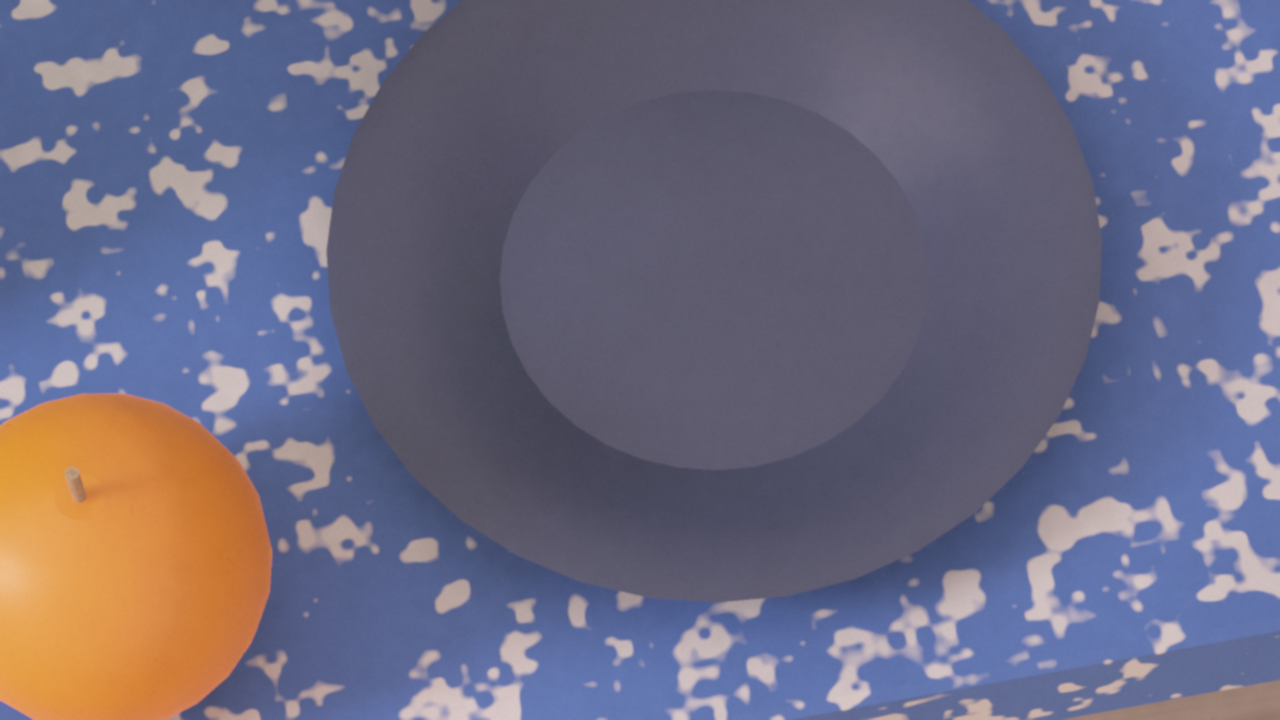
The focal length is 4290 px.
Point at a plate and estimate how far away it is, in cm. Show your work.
Pixel: (714, 281)
Edges: (330, 301), (1098, 301)
Apparent size = 1098 - 330 = 768 px
True size ≈ 14.8 cm
Depth = focal length · true size / apparent size = 4290 · 14.8 / 768 = 82.7 cm
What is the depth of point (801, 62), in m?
0.86
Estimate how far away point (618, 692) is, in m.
0.81
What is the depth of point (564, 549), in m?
0.81
